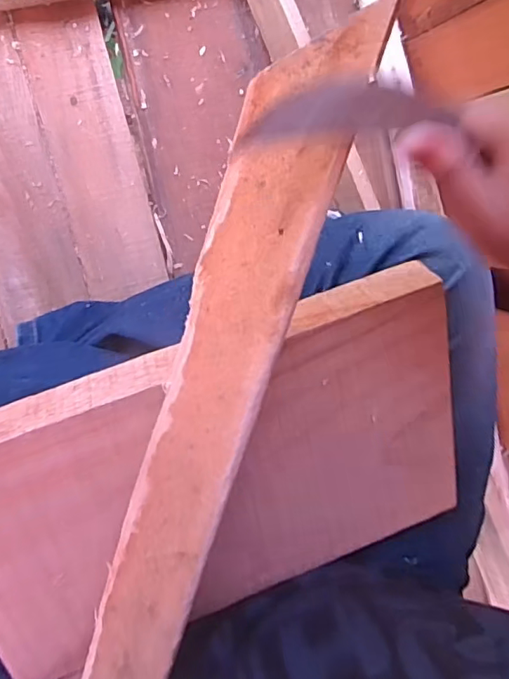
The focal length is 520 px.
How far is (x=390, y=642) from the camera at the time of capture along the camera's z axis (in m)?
0.34

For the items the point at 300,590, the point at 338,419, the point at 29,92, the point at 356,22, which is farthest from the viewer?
the point at 29,92

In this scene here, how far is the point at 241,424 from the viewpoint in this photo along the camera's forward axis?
0.26 meters

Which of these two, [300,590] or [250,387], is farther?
[300,590]

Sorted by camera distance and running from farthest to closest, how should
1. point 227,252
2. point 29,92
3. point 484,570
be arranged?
point 484,570 → point 29,92 → point 227,252

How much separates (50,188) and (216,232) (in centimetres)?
34.8

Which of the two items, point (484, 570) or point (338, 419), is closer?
point (338, 419)

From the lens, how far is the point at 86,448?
1.009 ft

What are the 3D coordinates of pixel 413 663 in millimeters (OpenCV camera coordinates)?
(78, 156, 328)

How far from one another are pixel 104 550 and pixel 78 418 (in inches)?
3.82

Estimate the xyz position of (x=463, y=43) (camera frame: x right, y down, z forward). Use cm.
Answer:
(21.1, -29.7, 47.6)

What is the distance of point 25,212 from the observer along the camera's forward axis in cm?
49.5

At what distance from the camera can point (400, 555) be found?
0.47m

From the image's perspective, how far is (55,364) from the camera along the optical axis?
411 millimetres

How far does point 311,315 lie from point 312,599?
0.622 ft

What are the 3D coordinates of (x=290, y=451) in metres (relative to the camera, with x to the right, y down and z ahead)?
(0.020, 0.063, 0.362)

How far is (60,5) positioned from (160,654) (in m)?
0.53

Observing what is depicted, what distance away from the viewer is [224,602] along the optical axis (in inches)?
16.30

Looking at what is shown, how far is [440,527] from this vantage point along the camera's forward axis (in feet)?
1.58

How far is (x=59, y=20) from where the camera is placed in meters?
0.45

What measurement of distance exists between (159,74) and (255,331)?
0.39 m

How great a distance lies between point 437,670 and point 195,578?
5.04 inches

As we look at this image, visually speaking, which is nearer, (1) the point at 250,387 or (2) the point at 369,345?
(1) the point at 250,387
